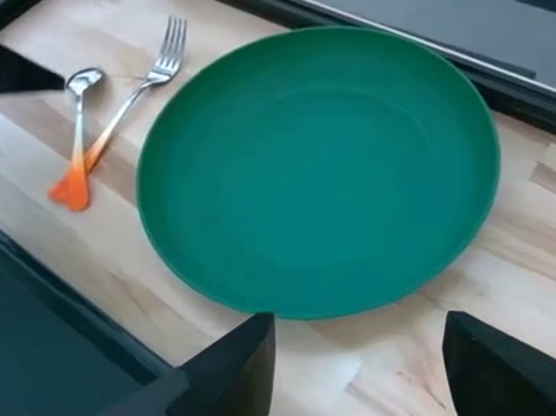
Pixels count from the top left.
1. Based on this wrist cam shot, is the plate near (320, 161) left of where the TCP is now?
Yes.
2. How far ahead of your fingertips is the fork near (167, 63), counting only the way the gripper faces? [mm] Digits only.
400
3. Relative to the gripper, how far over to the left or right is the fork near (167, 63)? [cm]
left by 16.4
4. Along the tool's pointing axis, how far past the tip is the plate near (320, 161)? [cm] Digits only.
26.7
